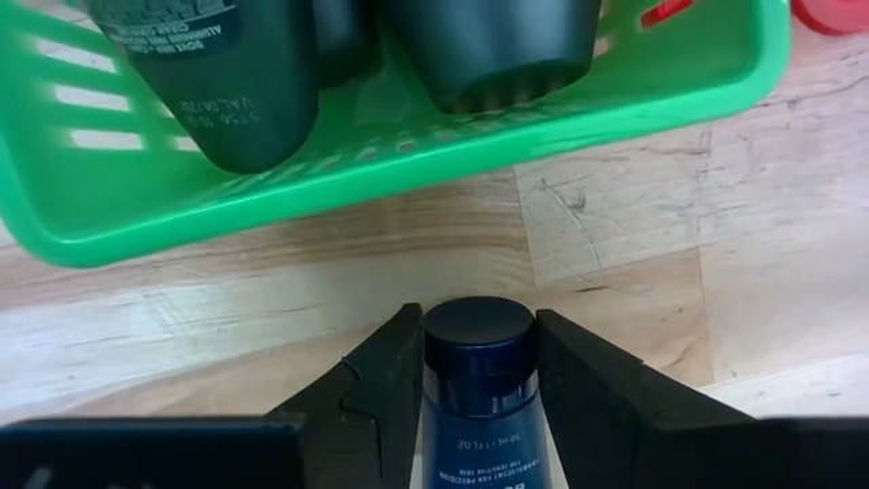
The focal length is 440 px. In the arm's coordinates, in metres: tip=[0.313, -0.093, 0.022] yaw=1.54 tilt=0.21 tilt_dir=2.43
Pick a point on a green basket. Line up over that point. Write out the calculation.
Green basket: pixel (341, 192)
Going straight down, the gripper lands at: (479, 325)
Error right in the picture ≈ -0.028 m
Error up in the picture ≈ 0.035 m
Picture right, in the arm's axes = (cos(yaw), sin(yaw)) = (cos(1.54), sin(1.54)) = (0.031, 1.000)
Picture up, in the arm's axes = (-sin(yaw), cos(yaw)) = (-1.000, 0.031)
Move = error right · picture right + error up · picture up = -0.028 · (0.031, 1.000) + 0.035 · (-1.000, 0.031) = (-0.036, -0.027) m
Goal = tip + move = (0.313, -0.093) + (-0.036, -0.027) = (0.277, -0.120) m
Length of the move = √((-0.036)² + (-0.027)²) = 0.045 m
Already lined up (within 0.02 m)? 0.045 ≥ 0.02, so no
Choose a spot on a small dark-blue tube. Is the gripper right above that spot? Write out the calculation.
Small dark-blue tube: pixel (475, 435)
Going straight down, the gripper lands at: (479, 325)
Error right in the picture ≈ -0.002 m
Error up in the picture ≈ -0.023 m
Picture right, in the arm's axes = (cos(yaw), sin(yaw)) = (cos(1.54), sin(1.54)) = (0.031, 1.000)
Picture up, in the arm's axes = (-sin(yaw), cos(yaw)) = (-1.000, 0.031)
Move = error right · picture right + error up · picture up = -0.002 · (0.031, 1.000) + (-0.023) · (-1.000, 0.031) = (0.023, -0.003) m
Goal = tip + move = (0.313, -0.093) + (0.023, -0.003) = (0.336, -0.096) m
Length of the move = √(0.023² + (-0.003)²) = 0.023 m
Lined up (within 0.02 m)? 0.023 ≥ 0.02, so no
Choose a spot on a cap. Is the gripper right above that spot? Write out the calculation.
Cap: pixel (447, 395)
Going straight down, the gripper lands at: (479, 325)
Error right in the picture ≈ -0.009 m
Error up in the picture ≈ -0.014 m
Picture right, in the arm's axes = (cos(yaw), sin(yaw)) = (cos(1.54), sin(1.54)) = (0.031, 1.000)
Picture up, in the arm's axes = (-sin(yaw), cos(yaw)) = (-1.000, 0.031)
Move = error right · picture right + error up · picture up = -0.009 · (0.031, 1.000) + (-0.014) · (-1.000, 0.031) = (0.014, -0.009) m
Goal = tip + move = (0.313, -0.093) + (0.014, -0.009) = (0.327, -0.102) m
Length of the move = √(0.014² + (-0.009)²) = 0.017 m
Lined up (within 0.02 m)? 0.017 < 0.02, so yes
